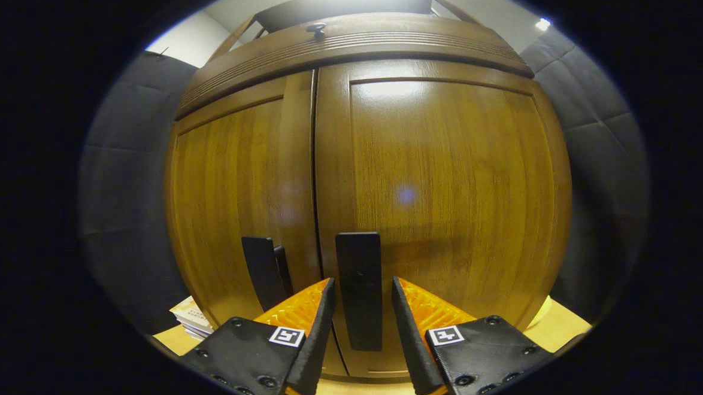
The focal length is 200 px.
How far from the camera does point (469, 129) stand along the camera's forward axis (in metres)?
0.133

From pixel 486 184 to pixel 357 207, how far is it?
0.112 meters

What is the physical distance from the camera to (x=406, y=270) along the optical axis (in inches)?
5.83

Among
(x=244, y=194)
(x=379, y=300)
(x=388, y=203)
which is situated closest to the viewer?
(x=379, y=300)

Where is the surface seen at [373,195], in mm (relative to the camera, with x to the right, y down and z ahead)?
(18, -2, 151)

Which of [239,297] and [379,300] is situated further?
[239,297]

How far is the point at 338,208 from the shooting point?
15.7cm

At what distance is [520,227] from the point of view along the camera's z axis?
0.125 meters

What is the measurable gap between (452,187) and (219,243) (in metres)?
0.252

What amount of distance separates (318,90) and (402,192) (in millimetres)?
133

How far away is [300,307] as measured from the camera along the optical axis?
96 mm

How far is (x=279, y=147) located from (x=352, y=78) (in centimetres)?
10.2

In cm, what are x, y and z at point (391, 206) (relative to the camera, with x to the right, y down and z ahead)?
(3.1, 0.8, 14.9)

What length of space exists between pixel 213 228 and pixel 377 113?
225 mm

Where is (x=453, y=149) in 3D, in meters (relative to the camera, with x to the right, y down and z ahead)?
(0.083, -0.045, 0.137)

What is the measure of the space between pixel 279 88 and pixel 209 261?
253 millimetres

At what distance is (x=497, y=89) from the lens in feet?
0.400

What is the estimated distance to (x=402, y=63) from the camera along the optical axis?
141 millimetres

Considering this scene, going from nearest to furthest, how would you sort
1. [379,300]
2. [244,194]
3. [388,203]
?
[379,300] < [388,203] < [244,194]

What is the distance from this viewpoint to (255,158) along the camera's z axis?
168mm

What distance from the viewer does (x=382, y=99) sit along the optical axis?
0.147 meters

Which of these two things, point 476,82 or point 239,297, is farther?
point 239,297
